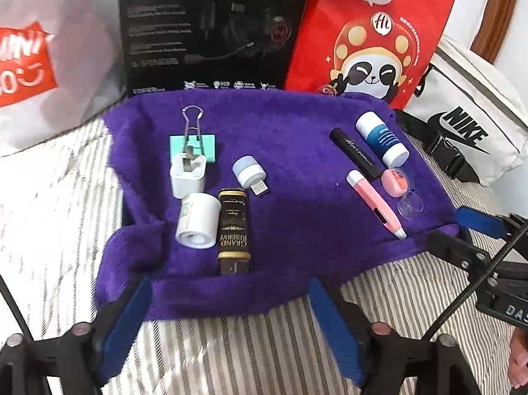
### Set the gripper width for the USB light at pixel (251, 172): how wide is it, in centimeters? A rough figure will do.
2 centimeters

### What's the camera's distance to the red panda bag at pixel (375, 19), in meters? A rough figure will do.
0.21 meters

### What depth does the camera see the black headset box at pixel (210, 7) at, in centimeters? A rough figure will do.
21 centimeters

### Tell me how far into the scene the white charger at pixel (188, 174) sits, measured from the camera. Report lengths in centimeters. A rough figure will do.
19 centimeters

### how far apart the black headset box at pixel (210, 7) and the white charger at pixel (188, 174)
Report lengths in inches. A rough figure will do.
8 inches

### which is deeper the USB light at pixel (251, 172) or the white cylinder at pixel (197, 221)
The USB light

